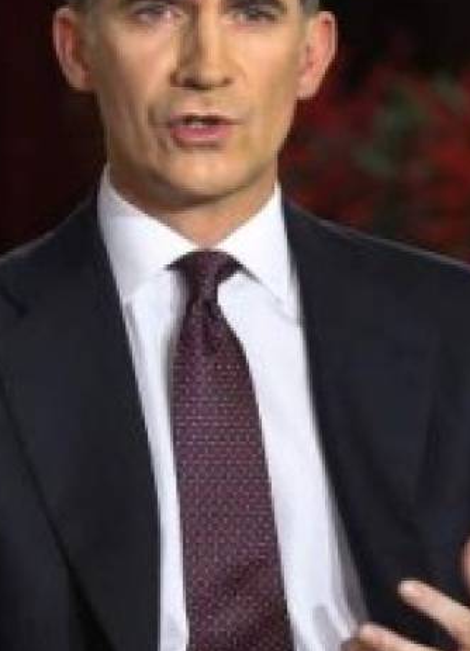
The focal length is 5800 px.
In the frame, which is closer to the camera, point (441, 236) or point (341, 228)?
point (341, 228)

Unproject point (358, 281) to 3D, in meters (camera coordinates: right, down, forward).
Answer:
(0.12, -0.04, 5.77)

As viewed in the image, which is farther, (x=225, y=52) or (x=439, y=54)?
(x=439, y=54)

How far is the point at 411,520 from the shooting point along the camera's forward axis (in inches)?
216

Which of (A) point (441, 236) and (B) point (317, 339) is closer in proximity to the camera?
(B) point (317, 339)

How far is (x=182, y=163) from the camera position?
5.48 m

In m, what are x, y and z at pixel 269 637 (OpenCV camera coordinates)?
(0.03, 0.29, 5.40)

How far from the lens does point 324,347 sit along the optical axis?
565 centimetres

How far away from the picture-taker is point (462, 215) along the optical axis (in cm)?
1149

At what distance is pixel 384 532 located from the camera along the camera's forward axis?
546cm

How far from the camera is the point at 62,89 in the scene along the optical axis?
13816 mm

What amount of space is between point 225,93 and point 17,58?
8.52m

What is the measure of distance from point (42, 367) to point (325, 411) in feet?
0.92

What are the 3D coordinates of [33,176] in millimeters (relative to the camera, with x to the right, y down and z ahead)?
(-484, -358, 13924)

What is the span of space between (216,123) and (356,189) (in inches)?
236

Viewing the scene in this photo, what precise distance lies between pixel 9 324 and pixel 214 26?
1.18 ft

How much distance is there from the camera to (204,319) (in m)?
5.59

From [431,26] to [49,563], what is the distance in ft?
25.1

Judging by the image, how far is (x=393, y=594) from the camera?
5.42 meters

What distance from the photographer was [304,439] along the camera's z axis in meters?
5.63

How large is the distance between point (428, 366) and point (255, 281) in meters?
0.19
